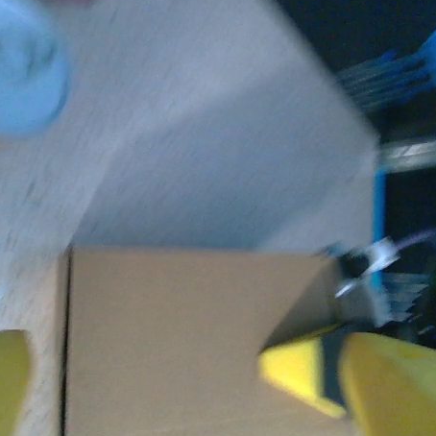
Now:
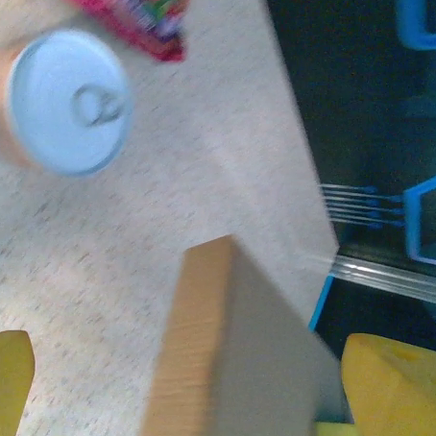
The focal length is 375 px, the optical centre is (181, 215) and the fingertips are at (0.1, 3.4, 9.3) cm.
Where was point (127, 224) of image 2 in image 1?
[128, 180]
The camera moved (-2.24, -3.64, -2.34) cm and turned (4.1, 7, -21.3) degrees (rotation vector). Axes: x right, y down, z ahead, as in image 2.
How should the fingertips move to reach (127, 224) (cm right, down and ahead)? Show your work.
In image 1: (128, 180)
Lens distortion: small
Corrected for the turn = (128, 180) rotated by (-4.1, -7, 21.3) degrees = (94, 180)
Shift in y = 180 − 224 = -44 px
Pixels from centre = 180 − 215 = -35 px
Depth = (focal length × move down − pixels from centre × move ahead) ÷ shift = (375 × (-3.64) − (-35) × (-2.34)) ÷ (-44) = (-1365 − 81.9) ÷ (-44) = -1446.9 ÷ (-44) = 32.9 cm
Right of the camera = (x − centre x) × depth ÷ focal length = (127 − 181) × 32.9 ÷ 375 = -4.7 cm
Down from the camera = (y − centre y) × depth ÷ focal length = (224 − 215) × 32.9 ÷ 375 = 0.8 cm
Offset = (right, down, depth) − fingertips = (-4.7, 0.8, 32.9) − (0.1, 3.4, 9.3) = (-4.8, -2.6, 23.6) cm
Between the fingers? no
